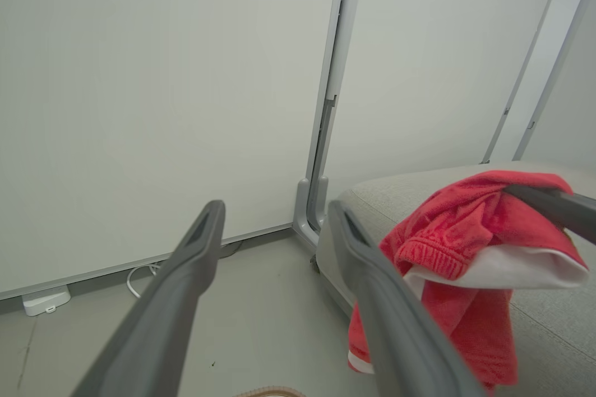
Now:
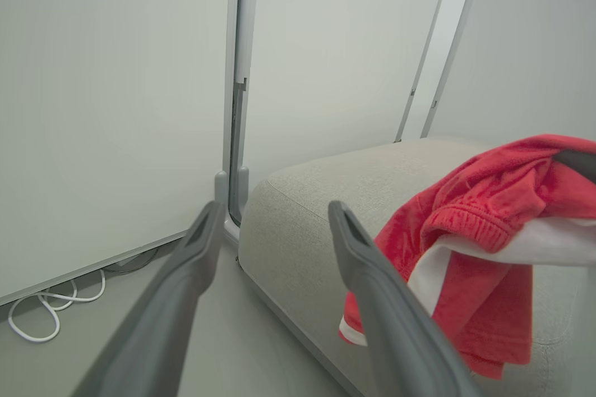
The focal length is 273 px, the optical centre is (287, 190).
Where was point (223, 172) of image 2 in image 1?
[306, 180]
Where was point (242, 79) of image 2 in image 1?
[332, 96]
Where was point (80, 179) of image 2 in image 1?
[195, 175]
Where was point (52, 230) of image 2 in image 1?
[170, 214]
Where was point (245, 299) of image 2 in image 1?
[317, 299]
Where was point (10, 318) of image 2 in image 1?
[128, 282]
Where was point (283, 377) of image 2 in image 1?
[351, 376]
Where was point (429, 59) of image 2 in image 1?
[528, 76]
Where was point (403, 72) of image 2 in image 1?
[496, 89]
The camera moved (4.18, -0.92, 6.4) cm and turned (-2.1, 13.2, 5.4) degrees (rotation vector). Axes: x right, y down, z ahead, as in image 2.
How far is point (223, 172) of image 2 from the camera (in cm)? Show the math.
In image 1: (306, 180)
Lens distortion: small
With the camera's turn undone = (306, 180) rotated by (2.1, -13.2, -5.4) degrees = (241, 171)
Disparity in x = 241 - 223 = 18 px
Pixels from centre = 241 - 287 = -46 px
Depth = (focal length × move right - pixels from centre × move ahead) / disparity = (273 × 4.18 - (-46) × 6.4) / 18 = (1141.14 - (-294.4)) / 18 = 1435.54 / 18 = 79.8 cm
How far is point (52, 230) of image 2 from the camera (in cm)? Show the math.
In image 1: (170, 214)
Lens distortion: too large to triangulate
Depth by eye ≈ 54.1 cm
